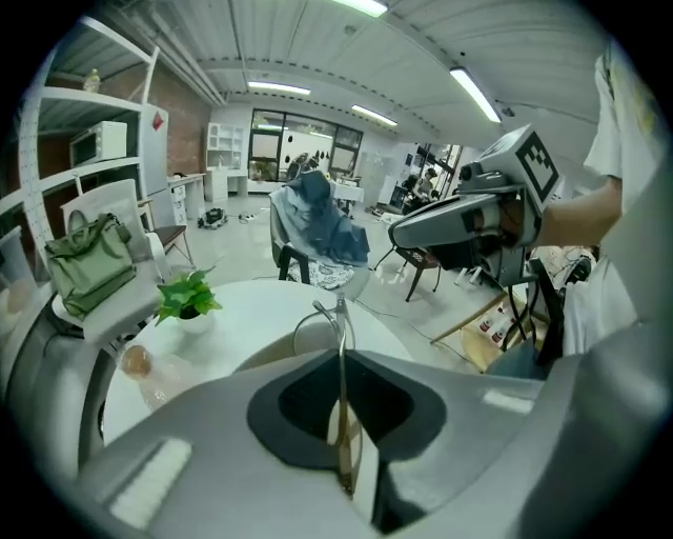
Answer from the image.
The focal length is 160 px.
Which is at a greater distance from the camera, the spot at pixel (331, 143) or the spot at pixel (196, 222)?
the spot at pixel (331, 143)
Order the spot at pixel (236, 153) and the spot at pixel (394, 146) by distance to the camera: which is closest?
the spot at pixel (236, 153)
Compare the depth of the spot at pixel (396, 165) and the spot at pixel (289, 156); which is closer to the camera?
the spot at pixel (289, 156)
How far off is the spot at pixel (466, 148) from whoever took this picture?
3.79 m
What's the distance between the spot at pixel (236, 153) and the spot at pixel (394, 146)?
4.58 m
